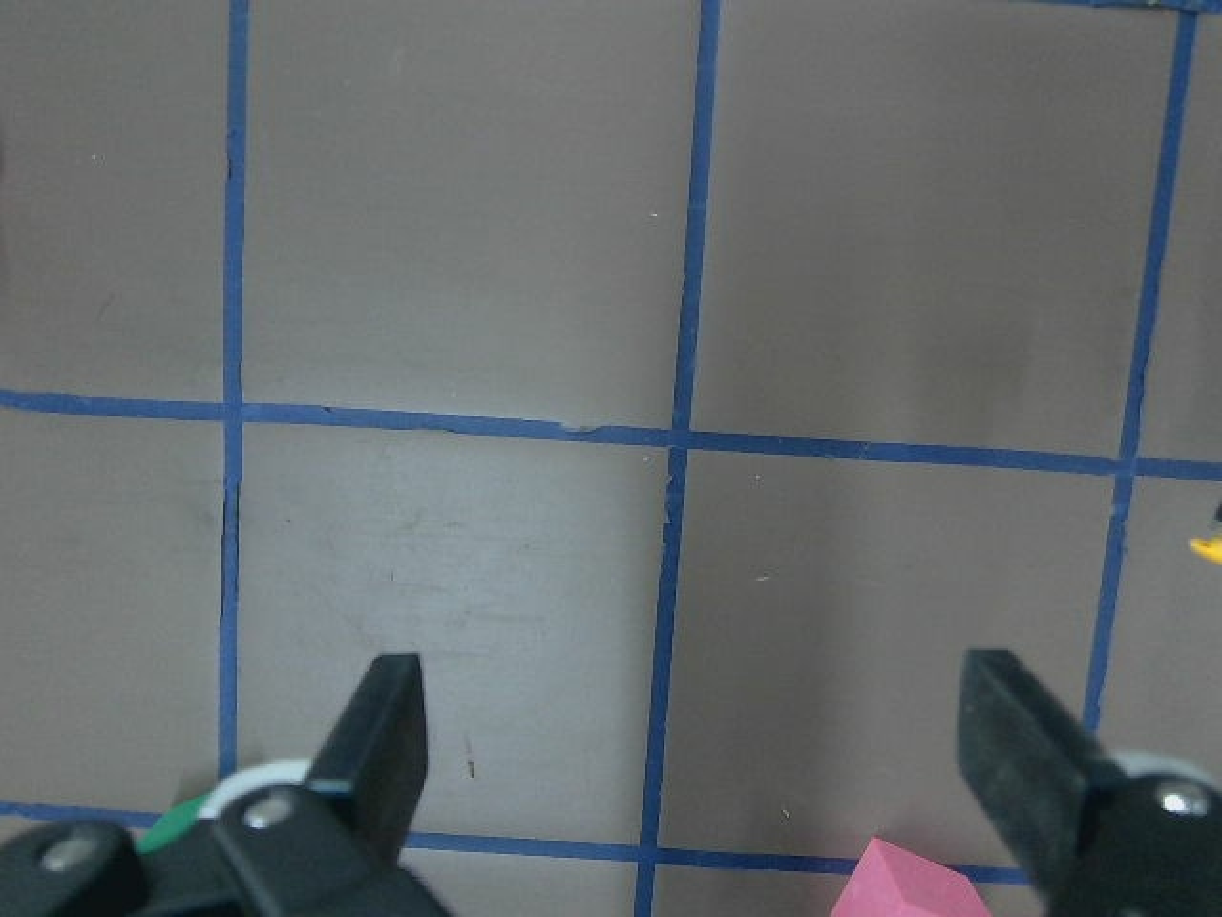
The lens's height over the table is 475 mm.
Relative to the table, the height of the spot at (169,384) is 0 mm.
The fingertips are 321 mm off the table.
